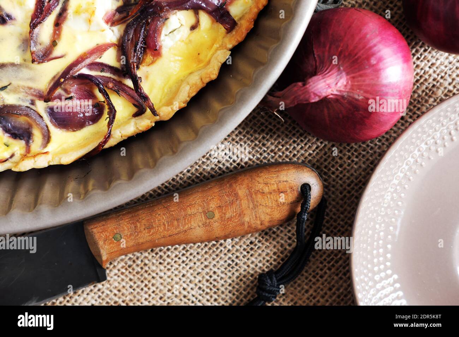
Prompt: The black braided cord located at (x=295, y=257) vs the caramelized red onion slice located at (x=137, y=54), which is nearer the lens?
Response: the caramelized red onion slice

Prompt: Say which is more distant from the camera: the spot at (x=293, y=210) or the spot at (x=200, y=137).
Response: the spot at (x=293, y=210)

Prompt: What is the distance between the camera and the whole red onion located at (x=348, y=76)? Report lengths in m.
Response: 0.296 metres

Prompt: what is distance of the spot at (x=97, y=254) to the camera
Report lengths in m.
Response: 0.329 metres

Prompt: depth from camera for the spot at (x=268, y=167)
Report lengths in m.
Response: 0.331 metres

